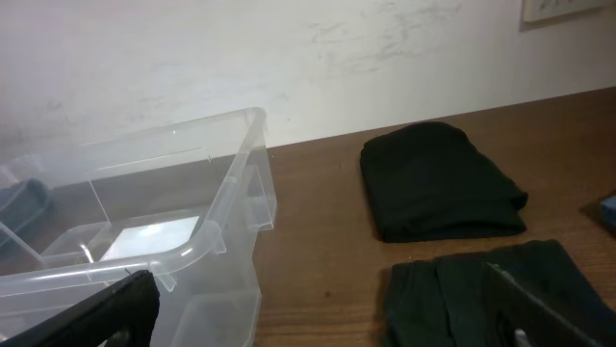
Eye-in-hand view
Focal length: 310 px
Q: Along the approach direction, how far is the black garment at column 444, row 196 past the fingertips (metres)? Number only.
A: 0.228
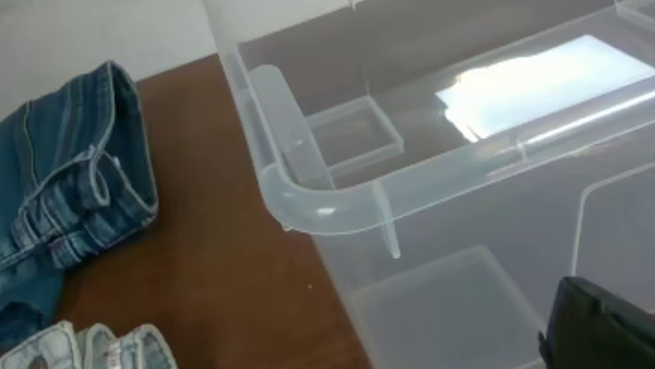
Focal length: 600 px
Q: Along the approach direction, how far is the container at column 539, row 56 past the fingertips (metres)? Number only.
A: 0.343
